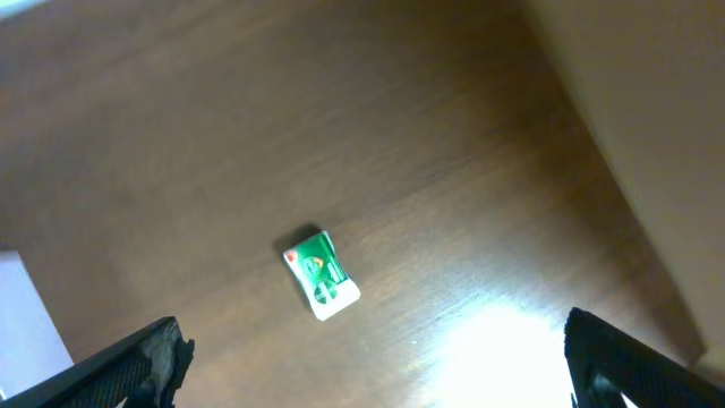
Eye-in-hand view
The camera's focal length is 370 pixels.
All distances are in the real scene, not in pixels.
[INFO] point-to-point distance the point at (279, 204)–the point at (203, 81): 7.1 inches
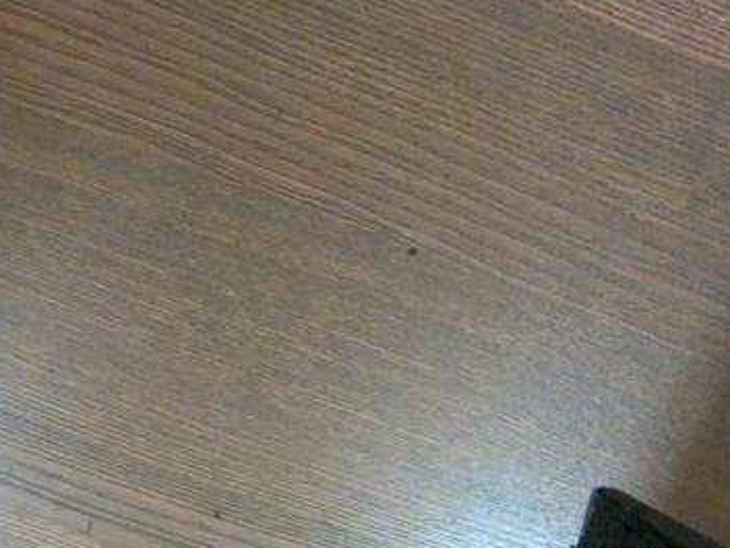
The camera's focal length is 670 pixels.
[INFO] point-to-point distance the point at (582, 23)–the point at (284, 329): 6.4 inches
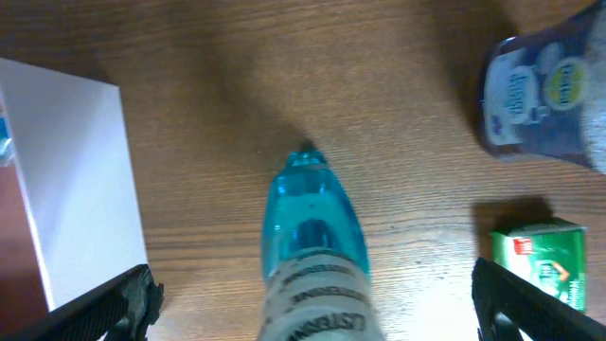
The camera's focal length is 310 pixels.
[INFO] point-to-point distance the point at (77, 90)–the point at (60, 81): 0.5 inches
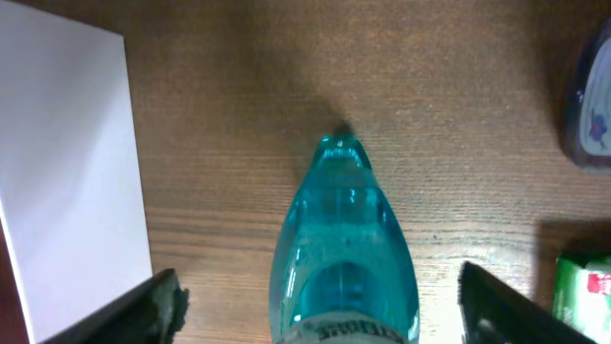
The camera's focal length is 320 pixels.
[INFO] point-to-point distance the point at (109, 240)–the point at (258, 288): 4.0 inches
